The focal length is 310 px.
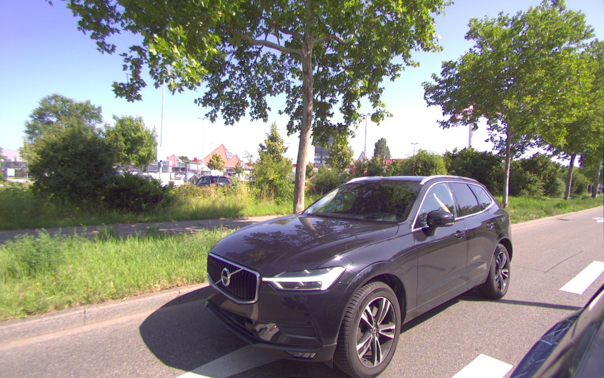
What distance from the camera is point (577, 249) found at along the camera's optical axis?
7.79 meters

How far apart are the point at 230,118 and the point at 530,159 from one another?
5196cm

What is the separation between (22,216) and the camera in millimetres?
9491

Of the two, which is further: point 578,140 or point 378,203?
point 578,140

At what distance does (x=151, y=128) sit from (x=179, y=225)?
25.1 m

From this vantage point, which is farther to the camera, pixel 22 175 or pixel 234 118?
pixel 22 175

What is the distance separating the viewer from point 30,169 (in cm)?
1122

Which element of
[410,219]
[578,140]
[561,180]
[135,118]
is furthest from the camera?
[561,180]

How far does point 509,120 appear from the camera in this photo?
16.9 metres

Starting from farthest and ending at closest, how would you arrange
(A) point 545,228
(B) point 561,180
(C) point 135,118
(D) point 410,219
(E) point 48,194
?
(B) point 561,180 > (C) point 135,118 > (A) point 545,228 > (E) point 48,194 > (D) point 410,219

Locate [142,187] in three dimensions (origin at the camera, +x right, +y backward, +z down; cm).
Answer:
(-602, -1210, 10)

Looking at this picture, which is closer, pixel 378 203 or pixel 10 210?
pixel 378 203

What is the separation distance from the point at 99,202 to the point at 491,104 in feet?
57.1

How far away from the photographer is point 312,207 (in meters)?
4.27

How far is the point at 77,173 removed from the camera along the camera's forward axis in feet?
36.5

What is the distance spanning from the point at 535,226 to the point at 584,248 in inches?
191

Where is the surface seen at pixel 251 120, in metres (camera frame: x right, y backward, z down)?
(-1.45, -9.67, -1.94)

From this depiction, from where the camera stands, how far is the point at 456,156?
105 feet

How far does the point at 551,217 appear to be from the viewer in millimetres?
15040

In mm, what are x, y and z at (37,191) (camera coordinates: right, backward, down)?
(-9385, -11259, 193)

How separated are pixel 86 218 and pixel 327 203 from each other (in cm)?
922

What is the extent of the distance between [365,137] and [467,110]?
32333mm

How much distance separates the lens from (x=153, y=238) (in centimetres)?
643
